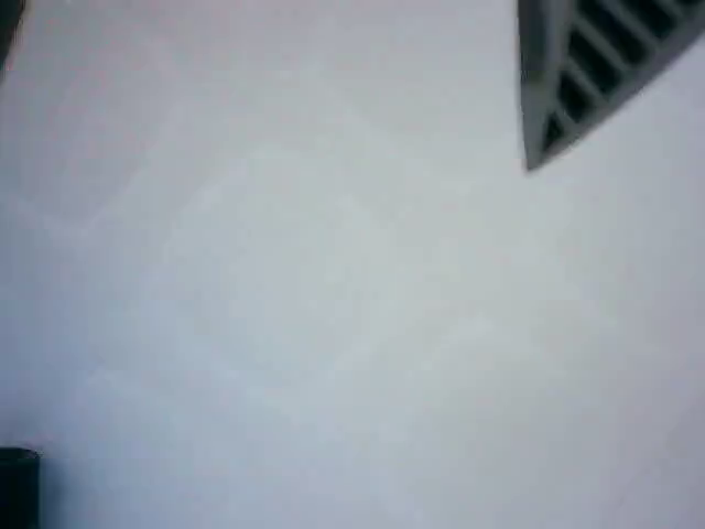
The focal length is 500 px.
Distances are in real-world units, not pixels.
The distance separating the spot at pixel (133, 511) and the spot at pixel (477, 129) is roughly 25.8 cm.
The spot at pixel (288, 496) appears at a camera distance of 25.1 cm.
From where the picture was taken, the spot at pixel (302, 157) is about 25.8 cm away.
The camera is separated from the spot at pixel (607, 483) by 26.2 cm.
The z-distance from the camera to the spot at pixel (441, 133) is 26.4 cm.
The estimated depth of the spot at pixel (477, 129) from the camera is 26.5 cm.
